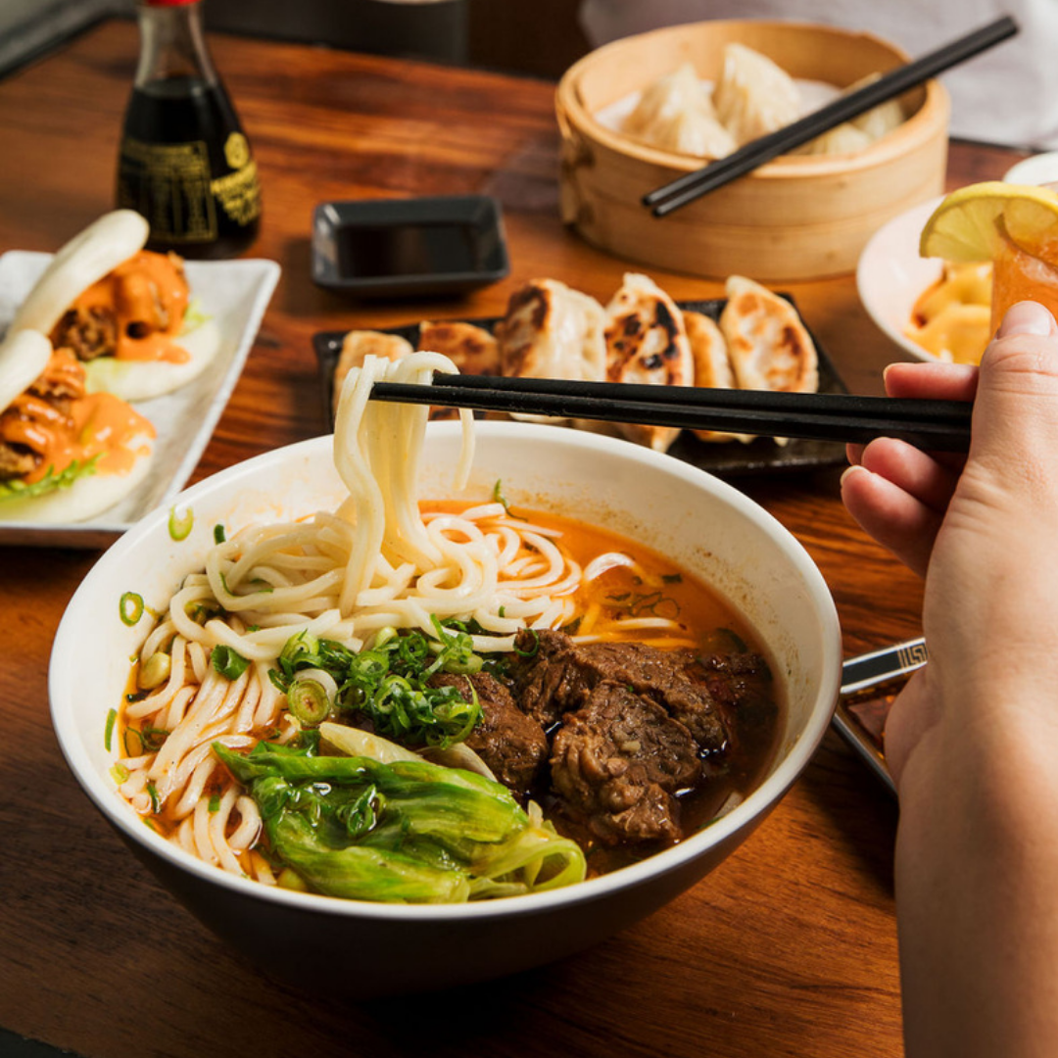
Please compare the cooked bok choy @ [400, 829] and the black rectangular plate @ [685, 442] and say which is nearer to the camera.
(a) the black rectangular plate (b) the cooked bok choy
b

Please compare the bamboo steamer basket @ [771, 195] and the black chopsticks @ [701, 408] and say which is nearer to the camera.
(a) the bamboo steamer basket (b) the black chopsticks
b

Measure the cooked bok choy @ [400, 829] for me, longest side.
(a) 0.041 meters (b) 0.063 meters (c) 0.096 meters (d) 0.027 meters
c

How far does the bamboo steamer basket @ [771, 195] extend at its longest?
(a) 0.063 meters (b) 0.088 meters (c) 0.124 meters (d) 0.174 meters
d

